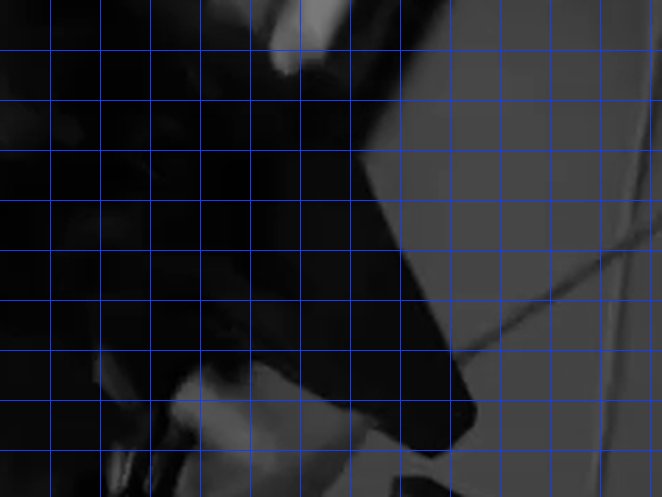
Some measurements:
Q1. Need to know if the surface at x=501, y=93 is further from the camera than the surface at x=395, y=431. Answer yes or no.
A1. yes

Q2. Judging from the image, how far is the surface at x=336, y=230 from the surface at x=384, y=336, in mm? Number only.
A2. 24

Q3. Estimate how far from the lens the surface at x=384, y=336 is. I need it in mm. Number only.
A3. 187

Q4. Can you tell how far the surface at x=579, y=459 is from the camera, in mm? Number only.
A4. 419

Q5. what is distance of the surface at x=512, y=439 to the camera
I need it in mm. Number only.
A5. 457

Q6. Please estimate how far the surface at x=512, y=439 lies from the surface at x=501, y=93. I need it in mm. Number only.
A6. 181

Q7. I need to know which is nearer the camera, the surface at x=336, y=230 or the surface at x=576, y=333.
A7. surface at x=336, y=230

